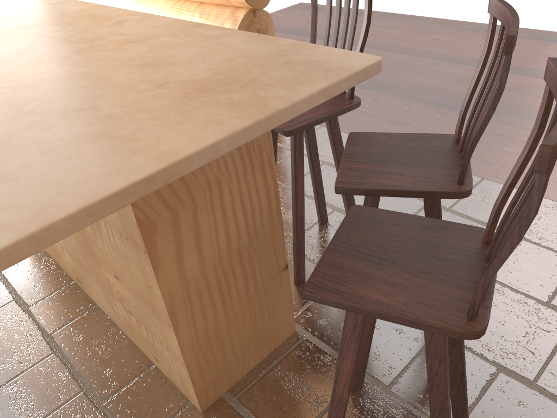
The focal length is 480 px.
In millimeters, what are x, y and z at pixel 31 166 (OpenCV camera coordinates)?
(-510, -87, 998)

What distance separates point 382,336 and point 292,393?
1.56ft

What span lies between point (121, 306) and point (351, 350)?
1108 mm

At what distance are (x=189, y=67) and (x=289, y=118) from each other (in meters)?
0.45

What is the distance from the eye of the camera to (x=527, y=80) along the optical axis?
4149mm

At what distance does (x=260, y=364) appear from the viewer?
2.05 metres

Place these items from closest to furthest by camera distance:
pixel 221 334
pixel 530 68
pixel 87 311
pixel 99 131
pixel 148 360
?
pixel 99 131
pixel 221 334
pixel 148 360
pixel 87 311
pixel 530 68

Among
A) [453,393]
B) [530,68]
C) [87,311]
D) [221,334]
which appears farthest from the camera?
[530,68]

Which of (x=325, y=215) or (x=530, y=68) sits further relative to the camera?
(x=530, y=68)

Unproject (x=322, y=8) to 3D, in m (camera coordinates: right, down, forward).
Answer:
(0.63, -2.88, 6.95)

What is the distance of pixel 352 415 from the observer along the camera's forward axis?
182 cm

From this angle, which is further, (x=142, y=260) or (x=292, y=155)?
(x=292, y=155)

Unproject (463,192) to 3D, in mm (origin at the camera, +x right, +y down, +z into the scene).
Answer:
(560, -49, 1458)

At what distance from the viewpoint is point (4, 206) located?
0.88 m

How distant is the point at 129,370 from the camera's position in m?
2.10

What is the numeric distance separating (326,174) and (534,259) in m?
1.36

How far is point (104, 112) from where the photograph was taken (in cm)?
120

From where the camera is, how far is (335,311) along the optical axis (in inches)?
88.6

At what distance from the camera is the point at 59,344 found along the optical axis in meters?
2.26

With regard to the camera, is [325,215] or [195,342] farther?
[325,215]

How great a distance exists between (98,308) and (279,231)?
1.17 meters

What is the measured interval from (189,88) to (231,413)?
1268 millimetres

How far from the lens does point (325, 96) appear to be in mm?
1198
